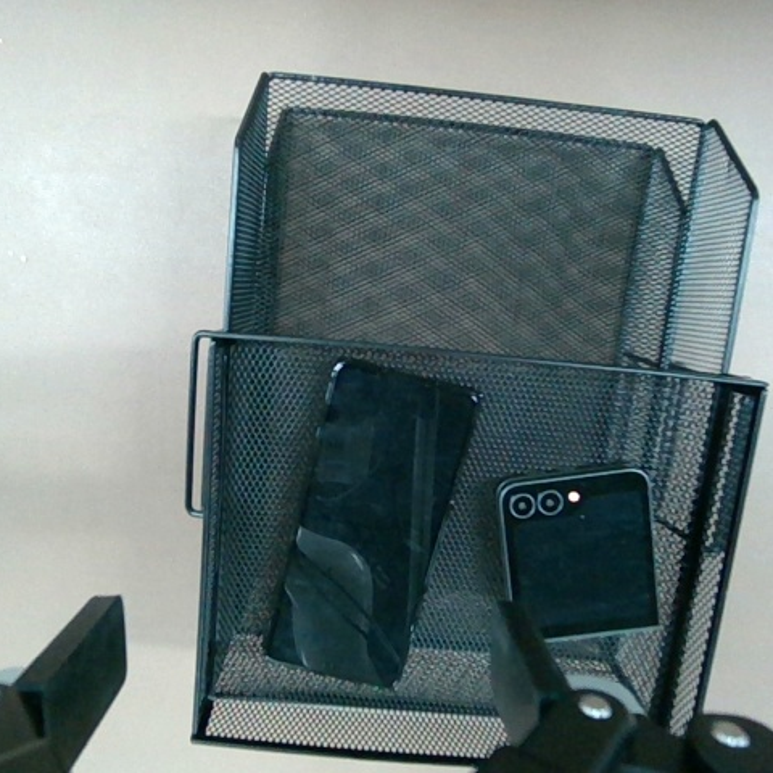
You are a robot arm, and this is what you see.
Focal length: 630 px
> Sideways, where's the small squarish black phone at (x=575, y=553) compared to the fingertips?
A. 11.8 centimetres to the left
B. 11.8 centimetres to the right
B
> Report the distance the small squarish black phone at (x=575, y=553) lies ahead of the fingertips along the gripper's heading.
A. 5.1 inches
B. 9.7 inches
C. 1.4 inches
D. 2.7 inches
A
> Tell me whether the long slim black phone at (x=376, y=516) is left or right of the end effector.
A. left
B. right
B
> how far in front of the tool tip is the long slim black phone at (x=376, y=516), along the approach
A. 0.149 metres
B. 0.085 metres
A
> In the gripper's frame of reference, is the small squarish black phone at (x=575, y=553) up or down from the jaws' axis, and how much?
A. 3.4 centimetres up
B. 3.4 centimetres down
B
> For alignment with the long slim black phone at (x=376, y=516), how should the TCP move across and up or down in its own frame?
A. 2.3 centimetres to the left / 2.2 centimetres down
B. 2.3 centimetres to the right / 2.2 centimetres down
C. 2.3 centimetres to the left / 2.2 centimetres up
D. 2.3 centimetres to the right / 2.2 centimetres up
B
